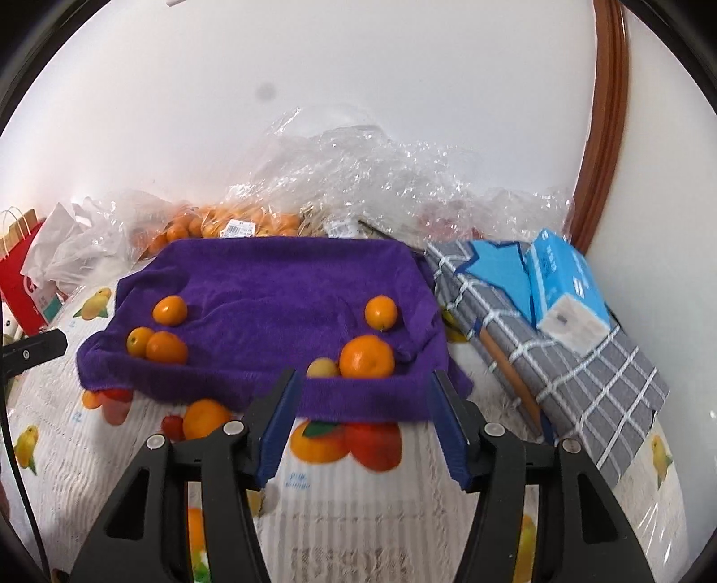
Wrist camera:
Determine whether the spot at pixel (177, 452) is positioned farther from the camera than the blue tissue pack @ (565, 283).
No
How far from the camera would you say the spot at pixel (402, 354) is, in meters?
0.247 m
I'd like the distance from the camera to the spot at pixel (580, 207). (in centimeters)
41.9 cm
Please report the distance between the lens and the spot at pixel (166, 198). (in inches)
16.4 in
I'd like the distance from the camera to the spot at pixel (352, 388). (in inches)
7.4 in
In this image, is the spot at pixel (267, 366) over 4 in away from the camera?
Yes
